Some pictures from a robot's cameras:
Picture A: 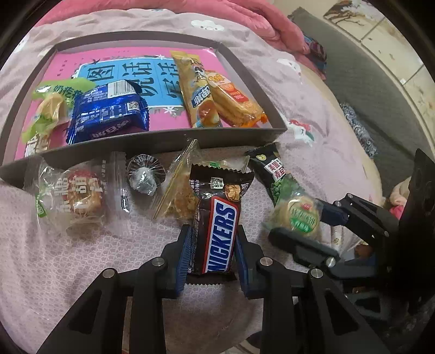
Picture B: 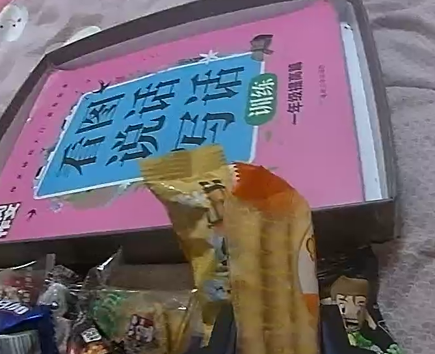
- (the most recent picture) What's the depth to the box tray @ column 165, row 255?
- ~0.186 metres.
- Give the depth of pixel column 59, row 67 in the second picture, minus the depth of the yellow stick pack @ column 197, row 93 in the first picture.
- 0.247 metres.
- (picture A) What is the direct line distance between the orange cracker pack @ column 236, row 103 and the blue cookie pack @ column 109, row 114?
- ~0.127 metres.
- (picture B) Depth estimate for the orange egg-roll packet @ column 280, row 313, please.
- ~0.094 metres.
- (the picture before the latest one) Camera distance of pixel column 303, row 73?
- ~0.647 metres.
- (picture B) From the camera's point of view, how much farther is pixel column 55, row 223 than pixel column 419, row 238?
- ~0.099 metres.
